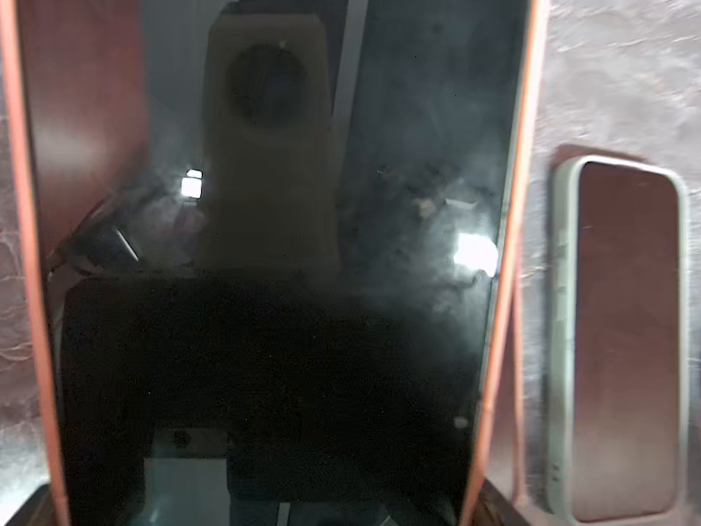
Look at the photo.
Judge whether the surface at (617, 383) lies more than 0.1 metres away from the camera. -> Yes
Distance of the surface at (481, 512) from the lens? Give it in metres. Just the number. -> 0.091
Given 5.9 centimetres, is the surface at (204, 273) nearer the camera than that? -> No
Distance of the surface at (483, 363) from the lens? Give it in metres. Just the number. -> 0.088
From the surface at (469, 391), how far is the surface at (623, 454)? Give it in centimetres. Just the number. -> 20.6
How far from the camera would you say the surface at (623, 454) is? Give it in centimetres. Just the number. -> 25.8
